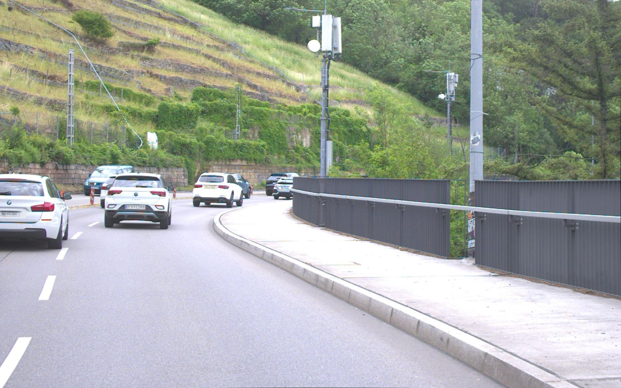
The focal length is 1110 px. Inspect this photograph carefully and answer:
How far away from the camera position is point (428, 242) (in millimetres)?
19846

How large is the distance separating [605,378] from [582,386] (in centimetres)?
33

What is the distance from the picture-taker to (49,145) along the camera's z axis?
63434 millimetres

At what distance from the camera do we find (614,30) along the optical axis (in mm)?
30983

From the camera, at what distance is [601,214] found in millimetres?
12852

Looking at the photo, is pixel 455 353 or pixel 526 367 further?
pixel 455 353

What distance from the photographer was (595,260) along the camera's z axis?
13.1 meters

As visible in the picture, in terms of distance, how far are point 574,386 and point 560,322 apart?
305 cm

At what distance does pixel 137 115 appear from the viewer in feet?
248

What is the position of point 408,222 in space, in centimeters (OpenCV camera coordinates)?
(190, 62, 2111)

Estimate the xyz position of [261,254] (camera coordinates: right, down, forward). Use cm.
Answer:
(-90, 123, 2132)

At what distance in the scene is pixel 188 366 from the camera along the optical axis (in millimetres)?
8971

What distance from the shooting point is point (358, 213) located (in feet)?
83.6

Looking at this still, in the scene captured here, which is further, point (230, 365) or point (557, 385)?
point (230, 365)

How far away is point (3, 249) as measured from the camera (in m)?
21.0

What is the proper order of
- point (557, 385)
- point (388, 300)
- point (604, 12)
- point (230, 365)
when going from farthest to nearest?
point (604, 12) → point (388, 300) → point (230, 365) → point (557, 385)

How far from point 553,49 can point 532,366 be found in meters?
22.9

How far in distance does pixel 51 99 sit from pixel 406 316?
6721cm

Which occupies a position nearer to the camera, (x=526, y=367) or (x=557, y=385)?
(x=557, y=385)

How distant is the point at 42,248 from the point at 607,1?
18.1 meters

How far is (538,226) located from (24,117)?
54.6 m

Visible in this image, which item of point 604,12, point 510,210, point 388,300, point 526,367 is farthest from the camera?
point 604,12

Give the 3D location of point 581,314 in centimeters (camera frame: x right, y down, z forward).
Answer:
(267, 121, 1085)
